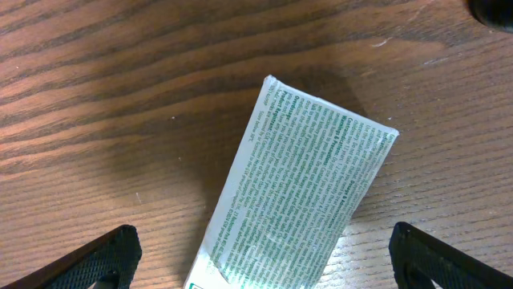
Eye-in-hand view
In the plane normal to the approach direction, the tool must move to align with the skewed white packet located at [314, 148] by 2.0 centimeters to the right and 3.1 centimeters up.
Projected onto the approach axis, the distance from the fingertips to the skewed white packet comes to 1.0 centimeters.
